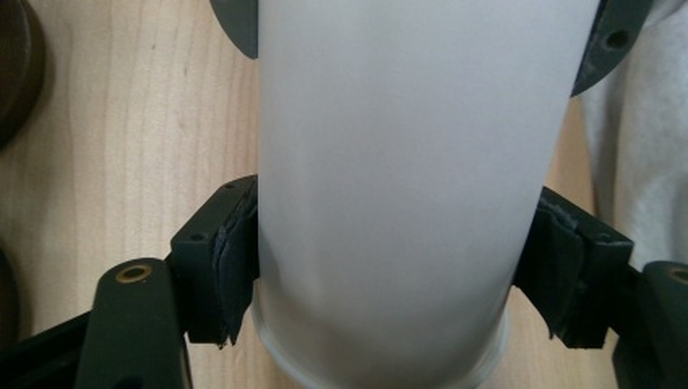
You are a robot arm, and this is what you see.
From the camera, how far is point (534, 266)? -> Approximately 0.074 metres
Please compute the straight-line distance between point (534, 266) and the cup seen at (406, 187). -> Approximately 0.040 metres
Depth to the cup seen at (406, 187), please. -> Approximately 0.054 metres
How far does point (588, 187) lie from the point of view of this shot? -> Approximately 0.188 metres
Compute the depth of point (380, 81) in camera coordinates. -> Approximately 0.050 metres
